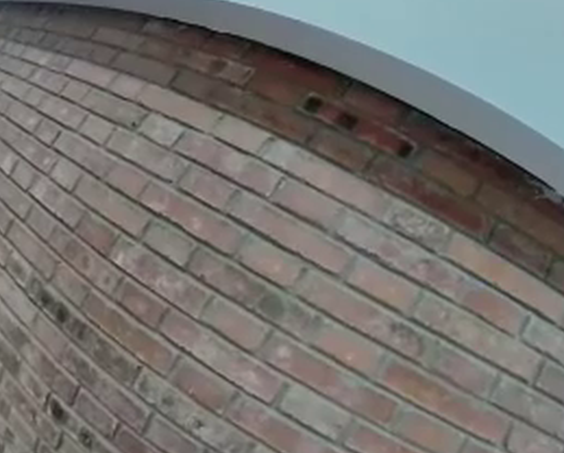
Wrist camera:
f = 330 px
Question: Give the depth of the point at (373, 373) relative to the camera. A rough figure will do.
Answer: 45 centimeters

Question: nearer the camera? the point at (275, 114) or the point at (493, 432)
Answer: The point at (493, 432)

Question: Does the point at (562, 31) or the point at (316, 72) sit farther from the camera?
Answer: The point at (316, 72)

Question: The point at (120, 397): more than 80 centimeters from the lens or not?
Answer: No

